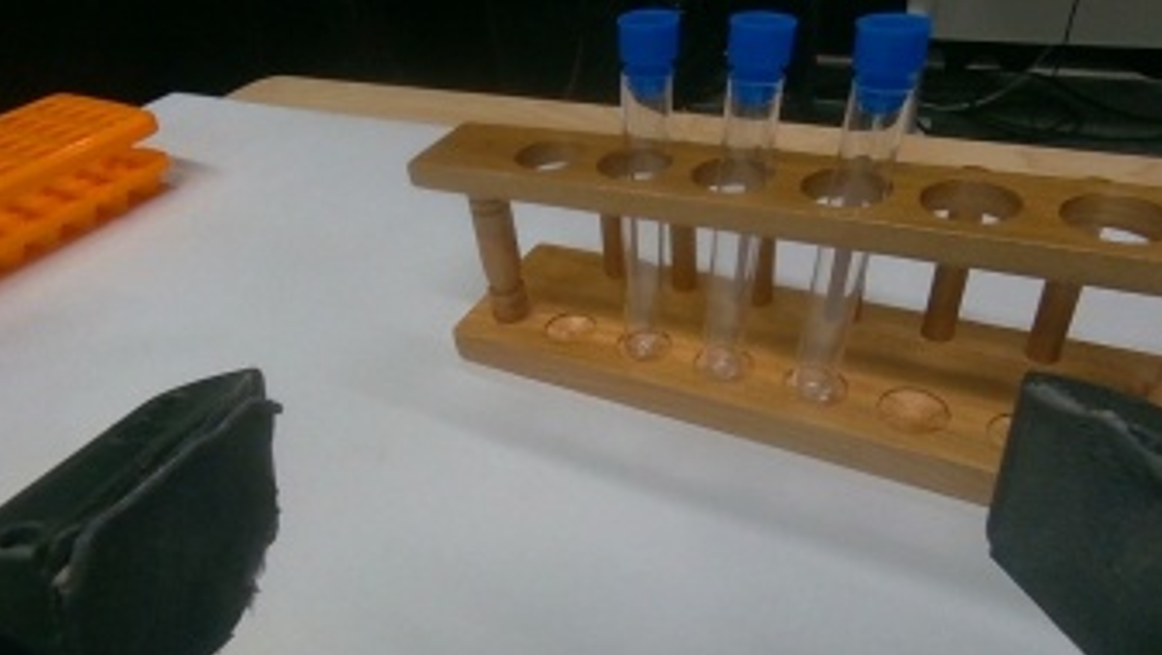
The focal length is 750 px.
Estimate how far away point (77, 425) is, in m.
0.302
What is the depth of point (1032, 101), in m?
1.736
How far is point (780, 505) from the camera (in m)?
0.223
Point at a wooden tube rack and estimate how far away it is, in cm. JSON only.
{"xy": [918, 422], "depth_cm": 22.3}
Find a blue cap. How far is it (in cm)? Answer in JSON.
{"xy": [891, 36], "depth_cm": 16.7}
